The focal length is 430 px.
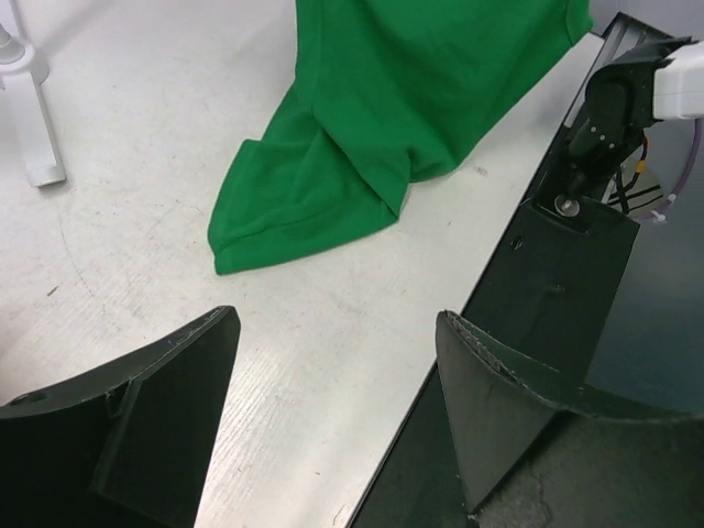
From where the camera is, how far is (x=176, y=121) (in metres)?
0.502

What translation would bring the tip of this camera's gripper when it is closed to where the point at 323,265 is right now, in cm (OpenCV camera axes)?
(-2.2, -2.1, 29.9)

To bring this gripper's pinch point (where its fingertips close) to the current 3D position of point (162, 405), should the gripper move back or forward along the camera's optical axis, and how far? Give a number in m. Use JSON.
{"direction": "back", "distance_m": 0.057}

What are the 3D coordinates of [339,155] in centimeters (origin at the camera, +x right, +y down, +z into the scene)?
(-1.2, -12.6, 48.2)

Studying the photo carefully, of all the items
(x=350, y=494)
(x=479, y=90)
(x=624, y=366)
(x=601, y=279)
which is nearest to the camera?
(x=350, y=494)

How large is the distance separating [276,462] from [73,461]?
338 mm

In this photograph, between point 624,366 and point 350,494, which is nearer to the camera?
point 350,494

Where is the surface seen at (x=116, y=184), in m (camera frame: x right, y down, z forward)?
(-0.252, -0.091, 0.462)

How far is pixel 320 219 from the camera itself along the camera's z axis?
0.464m

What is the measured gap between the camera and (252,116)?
1.692 feet

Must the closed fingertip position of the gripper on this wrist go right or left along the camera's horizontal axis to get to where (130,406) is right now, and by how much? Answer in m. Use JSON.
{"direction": "left", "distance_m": 0.035}

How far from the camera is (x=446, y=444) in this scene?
391 millimetres

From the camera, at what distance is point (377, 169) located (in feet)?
1.500

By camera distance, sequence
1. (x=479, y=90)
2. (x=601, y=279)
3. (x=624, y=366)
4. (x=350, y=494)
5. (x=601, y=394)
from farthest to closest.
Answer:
(x=601, y=279) → (x=624, y=366) → (x=479, y=90) → (x=350, y=494) → (x=601, y=394)

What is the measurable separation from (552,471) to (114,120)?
22.20 inches

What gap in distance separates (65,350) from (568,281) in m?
0.508

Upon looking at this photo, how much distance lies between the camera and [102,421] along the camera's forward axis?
0.071 meters

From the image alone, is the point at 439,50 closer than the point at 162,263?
Yes

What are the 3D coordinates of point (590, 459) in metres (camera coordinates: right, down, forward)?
(0.030, 0.024, 0.053)

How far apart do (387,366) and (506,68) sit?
0.297 metres

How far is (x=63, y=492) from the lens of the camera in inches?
2.51

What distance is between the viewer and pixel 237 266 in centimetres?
43.2

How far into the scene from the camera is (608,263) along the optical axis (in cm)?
48.3

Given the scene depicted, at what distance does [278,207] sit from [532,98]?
0.376m

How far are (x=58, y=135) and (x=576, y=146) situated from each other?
587mm

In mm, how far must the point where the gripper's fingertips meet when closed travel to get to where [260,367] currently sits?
274

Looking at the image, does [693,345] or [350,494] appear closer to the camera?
[350,494]
